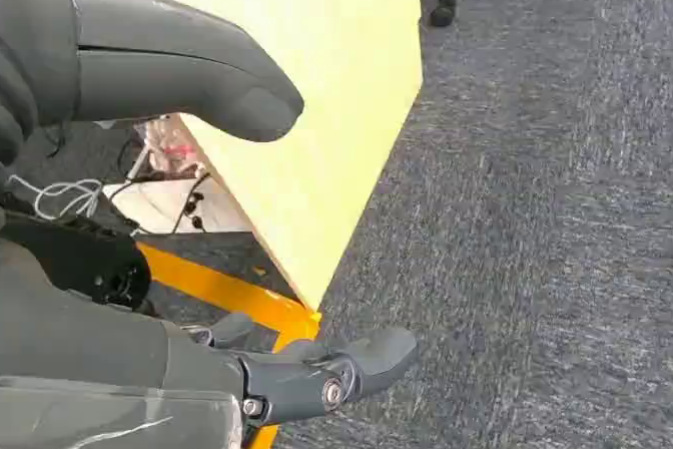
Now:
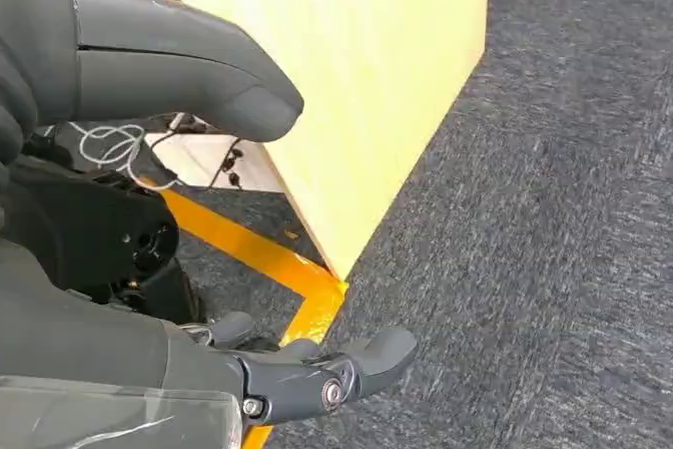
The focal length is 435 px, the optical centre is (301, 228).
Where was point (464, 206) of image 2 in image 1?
[423, 226]
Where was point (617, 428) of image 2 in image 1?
[594, 421]
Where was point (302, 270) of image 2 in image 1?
[274, 305]
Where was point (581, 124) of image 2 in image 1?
[518, 140]
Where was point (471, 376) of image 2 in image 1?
[451, 389]
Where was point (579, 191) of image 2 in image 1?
[526, 201]
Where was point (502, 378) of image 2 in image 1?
[480, 387]
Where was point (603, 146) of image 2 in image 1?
[540, 158]
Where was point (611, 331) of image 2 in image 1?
[574, 328]
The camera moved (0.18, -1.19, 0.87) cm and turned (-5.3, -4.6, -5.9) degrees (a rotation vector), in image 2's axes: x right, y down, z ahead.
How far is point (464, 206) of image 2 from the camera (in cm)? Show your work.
In image 1: (423, 226)
Lens distortion: small
Corrected for the turn = (423, 226) rotated by (5.3, 4.6, 5.9) degrees = (464, 200)
Disparity in y = 200 - 206 = -6 px, too small to triangulate
Depth ≈ 77.1 cm
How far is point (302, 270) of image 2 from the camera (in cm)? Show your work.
In image 1: (274, 305)
Lens distortion: small
Corrected for the turn = (274, 305) rotated by (5.3, 4.6, 5.9) degrees = (303, 263)
Disparity in y = 263 - 270 = -7 px, too small to triangulate
Depth ≈ 77.9 cm
